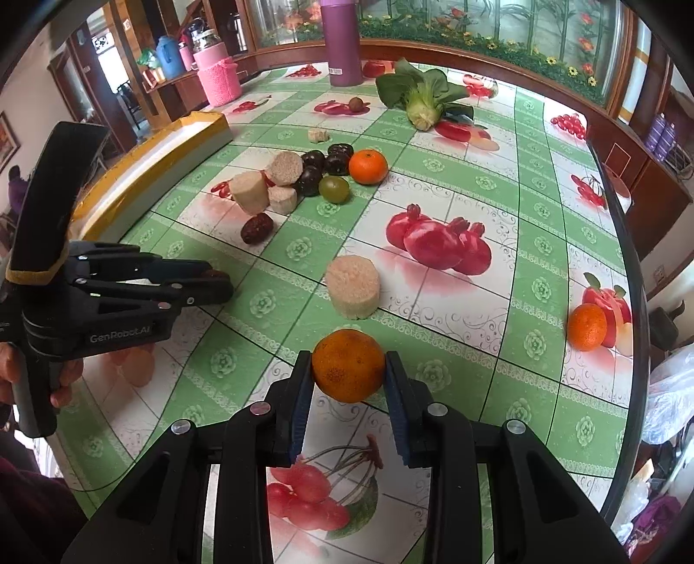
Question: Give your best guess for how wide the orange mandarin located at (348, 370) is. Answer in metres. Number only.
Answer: 0.029

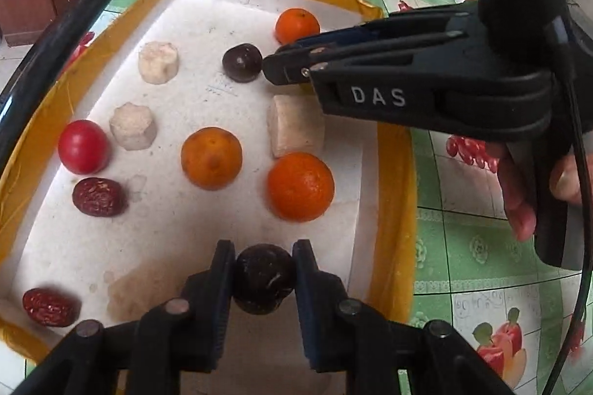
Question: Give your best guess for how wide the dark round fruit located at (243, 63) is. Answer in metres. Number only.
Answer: 0.028

